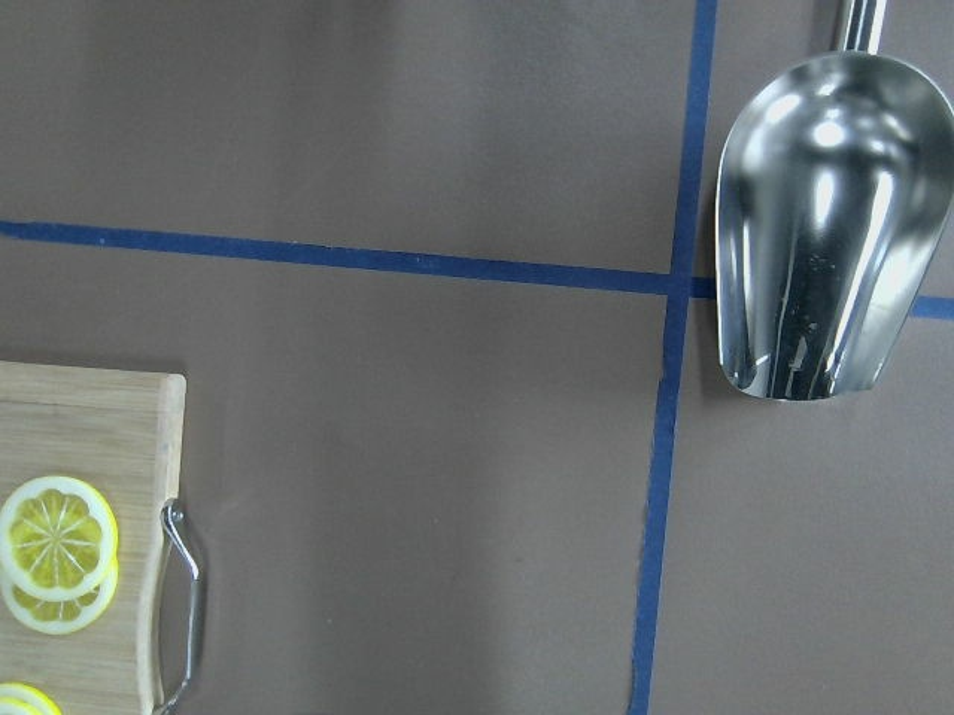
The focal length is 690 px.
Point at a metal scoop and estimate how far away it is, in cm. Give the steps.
Pixel: (836, 170)
Endpoints: (834, 52), (834, 393)
Size in pixels = 393 - 52 = 341 px
Real size ≈ 14.3 cm
Depth = focal length · real size / size in pixels = 690 · 14.3 / 341 = 28.9 cm
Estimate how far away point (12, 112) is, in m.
0.354
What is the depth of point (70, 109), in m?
0.352
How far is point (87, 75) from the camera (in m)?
0.352
